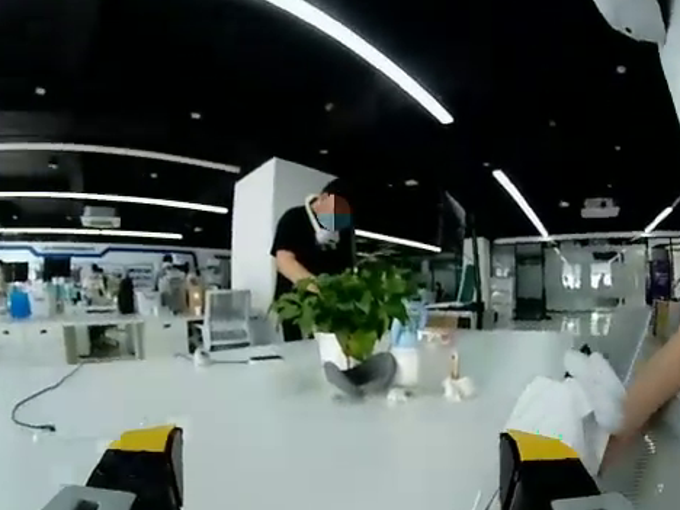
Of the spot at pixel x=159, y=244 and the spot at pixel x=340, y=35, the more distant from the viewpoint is the spot at pixel x=159, y=244.
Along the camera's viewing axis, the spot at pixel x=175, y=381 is 0.69 m out.
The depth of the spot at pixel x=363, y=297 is 0.72 m.
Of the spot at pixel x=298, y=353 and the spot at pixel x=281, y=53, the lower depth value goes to the spot at pixel x=298, y=353.
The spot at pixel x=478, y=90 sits 2.15 m from the camera.
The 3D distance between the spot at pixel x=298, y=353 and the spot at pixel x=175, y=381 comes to 0.49 m.
